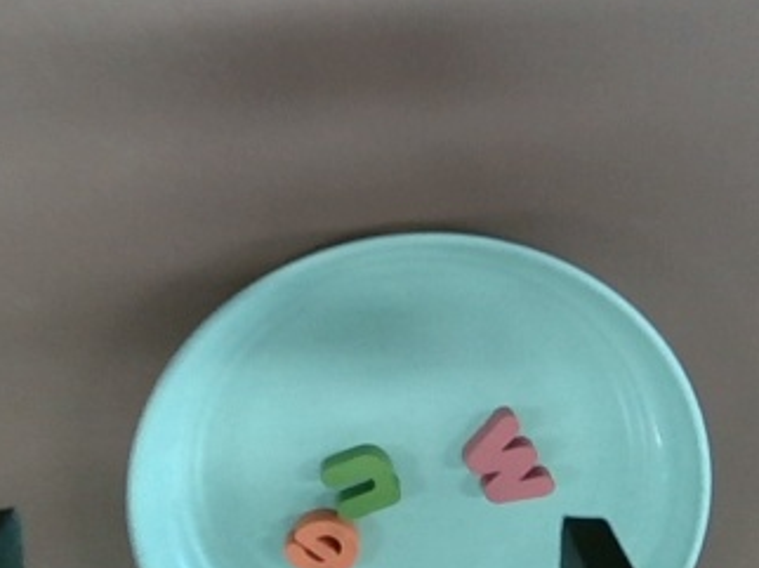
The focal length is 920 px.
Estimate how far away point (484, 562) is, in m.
0.341
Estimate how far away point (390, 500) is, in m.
0.328
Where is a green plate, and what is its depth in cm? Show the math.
Location: (592, 338)
Edges: (128, 490), (710, 490)
Size in the image = 710 - 128 = 582 px
Real size ~ 19.8 cm
Depth = focal length * real size / size in the image = 920 * 19.8 / 582 = 31.3 cm
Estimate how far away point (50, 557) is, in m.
0.345
